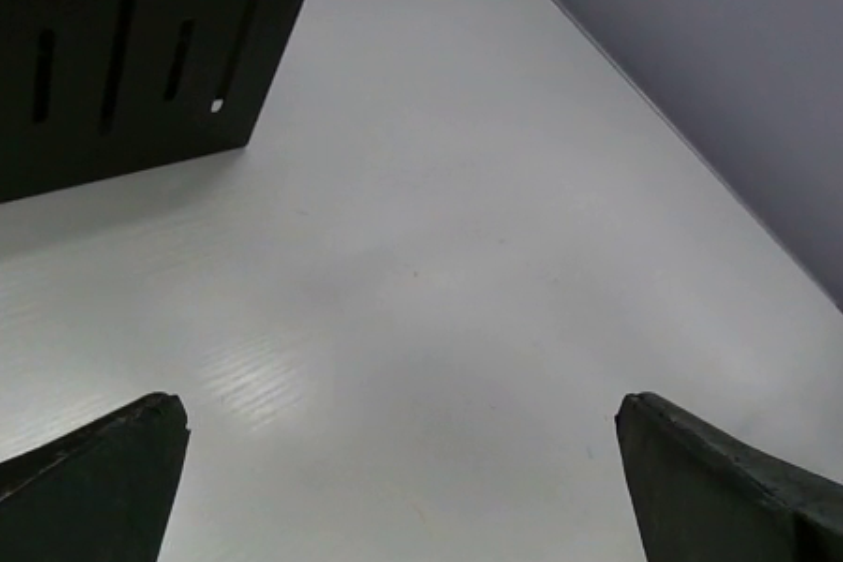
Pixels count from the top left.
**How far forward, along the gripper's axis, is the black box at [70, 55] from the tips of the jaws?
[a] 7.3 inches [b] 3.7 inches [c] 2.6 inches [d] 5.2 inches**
a

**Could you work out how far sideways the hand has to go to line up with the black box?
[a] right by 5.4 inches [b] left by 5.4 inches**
b

